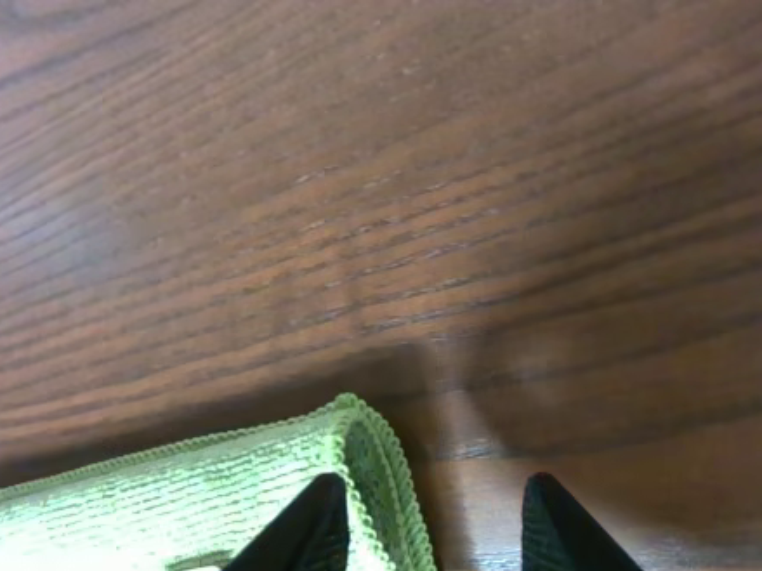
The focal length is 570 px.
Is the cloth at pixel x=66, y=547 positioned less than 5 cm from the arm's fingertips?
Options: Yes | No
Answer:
No
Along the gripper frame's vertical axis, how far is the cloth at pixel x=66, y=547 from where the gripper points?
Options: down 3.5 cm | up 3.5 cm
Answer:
down 3.5 cm
